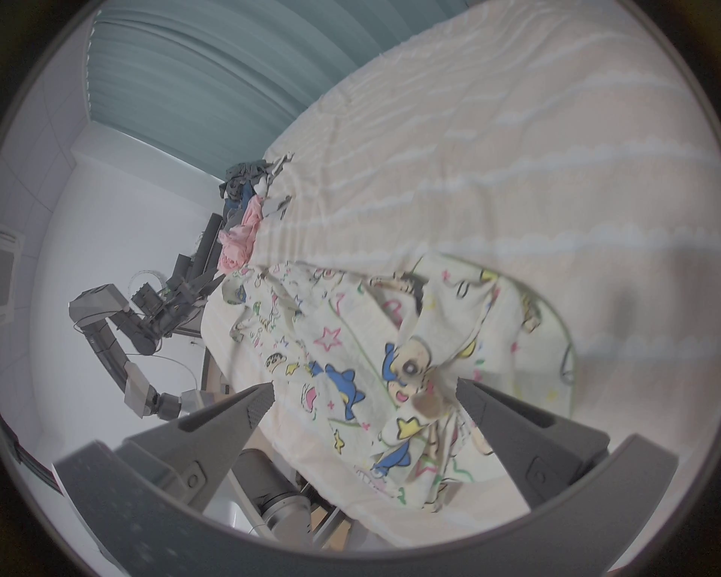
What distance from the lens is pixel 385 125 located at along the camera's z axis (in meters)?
0.30

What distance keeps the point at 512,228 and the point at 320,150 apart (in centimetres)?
52.3

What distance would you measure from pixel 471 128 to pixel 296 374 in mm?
378

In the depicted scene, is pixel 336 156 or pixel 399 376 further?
pixel 336 156

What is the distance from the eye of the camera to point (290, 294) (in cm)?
26.3

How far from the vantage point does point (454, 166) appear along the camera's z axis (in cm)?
18.4

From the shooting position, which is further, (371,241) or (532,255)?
(371,241)

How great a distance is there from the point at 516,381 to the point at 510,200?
0.15 meters

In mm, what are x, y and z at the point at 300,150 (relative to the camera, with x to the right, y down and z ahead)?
(-219, -507, 603)

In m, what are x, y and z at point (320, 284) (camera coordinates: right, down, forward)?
(-0.050, -0.005, 0.242)

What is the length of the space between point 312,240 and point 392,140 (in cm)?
22.0

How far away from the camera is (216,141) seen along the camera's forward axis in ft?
4.57

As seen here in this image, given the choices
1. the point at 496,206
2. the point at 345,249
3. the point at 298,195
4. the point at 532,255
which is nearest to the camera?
the point at 532,255

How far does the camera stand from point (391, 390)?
0.477 ft

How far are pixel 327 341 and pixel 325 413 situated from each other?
8.3cm

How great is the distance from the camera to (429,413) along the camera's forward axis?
108mm

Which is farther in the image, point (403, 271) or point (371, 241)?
point (371, 241)

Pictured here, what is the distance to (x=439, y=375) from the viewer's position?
12.3 cm

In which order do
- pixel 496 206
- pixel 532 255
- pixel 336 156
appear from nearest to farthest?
pixel 532 255, pixel 496 206, pixel 336 156

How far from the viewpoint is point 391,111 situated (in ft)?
0.99

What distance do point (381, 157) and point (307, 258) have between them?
0.21 meters

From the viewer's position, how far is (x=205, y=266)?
6.630ft

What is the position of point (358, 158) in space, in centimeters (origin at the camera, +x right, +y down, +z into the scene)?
(-0.4, -24.1, 32.1)
